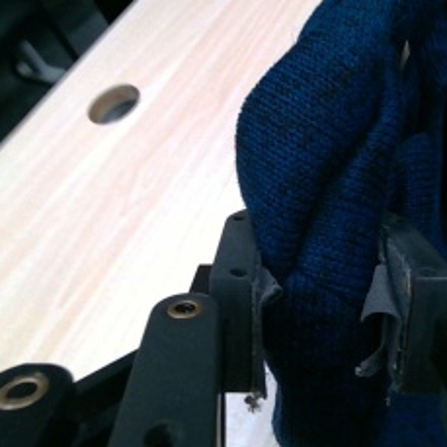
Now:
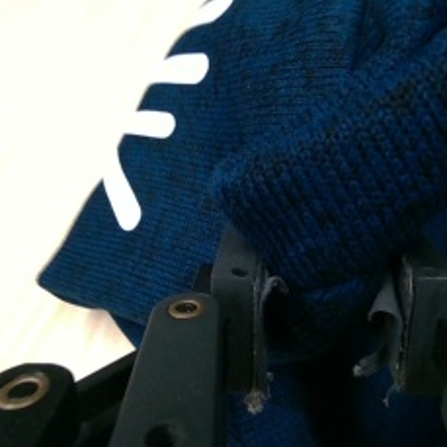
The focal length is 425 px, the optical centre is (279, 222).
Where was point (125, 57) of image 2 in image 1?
hidden
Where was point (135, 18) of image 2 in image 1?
hidden
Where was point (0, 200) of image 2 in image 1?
hidden
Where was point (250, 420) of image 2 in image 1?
out of view
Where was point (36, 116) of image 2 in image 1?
hidden
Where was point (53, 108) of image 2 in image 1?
hidden
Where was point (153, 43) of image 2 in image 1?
hidden
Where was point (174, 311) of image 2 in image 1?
on the gripper
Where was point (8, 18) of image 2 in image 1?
[181, 161]
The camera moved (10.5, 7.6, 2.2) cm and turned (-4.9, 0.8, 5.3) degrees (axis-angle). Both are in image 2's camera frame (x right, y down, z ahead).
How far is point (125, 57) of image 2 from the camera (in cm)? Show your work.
Same point in image 1: hidden, so can't triangulate
Depth ≈ 23.9 cm
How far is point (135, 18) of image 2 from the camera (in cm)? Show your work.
Same point in image 1: hidden, so can't triangulate
Depth ≈ 25.4 cm
